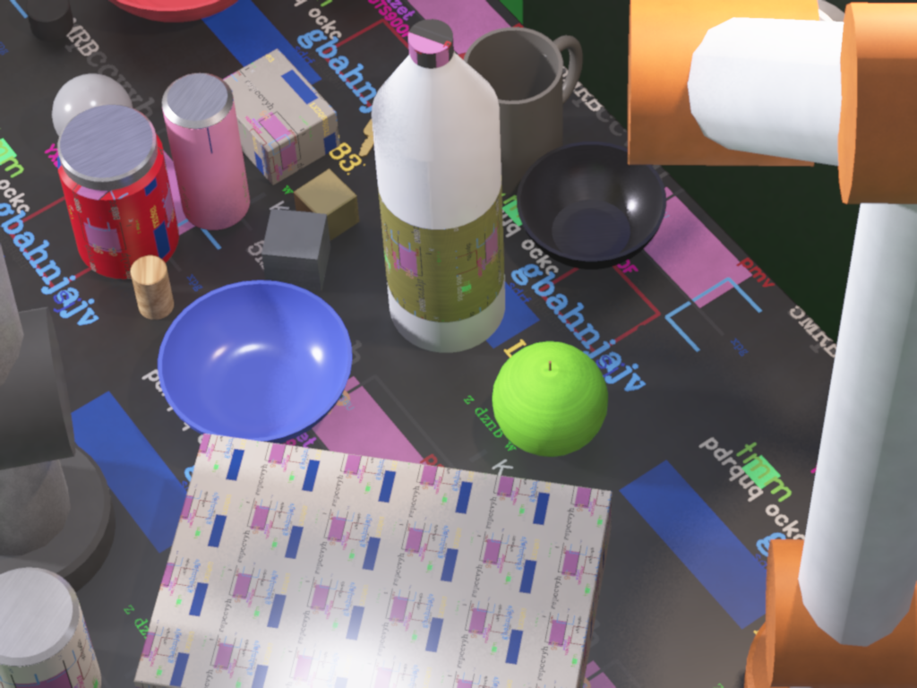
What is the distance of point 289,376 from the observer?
2012mm

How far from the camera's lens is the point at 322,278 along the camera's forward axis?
6.755 ft

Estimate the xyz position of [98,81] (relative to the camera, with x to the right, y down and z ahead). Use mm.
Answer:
(-282, -205, 2105)

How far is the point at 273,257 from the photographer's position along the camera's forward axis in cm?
203.0

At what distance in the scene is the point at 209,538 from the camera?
6.151ft

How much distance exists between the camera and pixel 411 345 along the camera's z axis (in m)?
2.03

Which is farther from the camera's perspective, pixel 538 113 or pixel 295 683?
pixel 538 113

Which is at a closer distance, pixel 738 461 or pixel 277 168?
pixel 738 461

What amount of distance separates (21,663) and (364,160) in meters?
0.55

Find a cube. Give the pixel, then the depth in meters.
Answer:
[329, 202], 2.064 meters

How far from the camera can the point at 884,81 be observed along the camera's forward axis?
1230 millimetres

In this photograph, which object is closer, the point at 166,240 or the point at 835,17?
the point at 835,17

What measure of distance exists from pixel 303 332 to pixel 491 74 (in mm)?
255

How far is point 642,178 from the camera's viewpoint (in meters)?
2.07

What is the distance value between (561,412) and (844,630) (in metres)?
0.30

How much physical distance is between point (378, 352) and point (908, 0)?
1.637ft

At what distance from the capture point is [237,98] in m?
2.11

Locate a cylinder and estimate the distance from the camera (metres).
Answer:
(152, 288), 2.016 metres

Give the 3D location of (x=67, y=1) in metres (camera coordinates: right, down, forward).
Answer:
(-0.319, -0.280, 2.200)
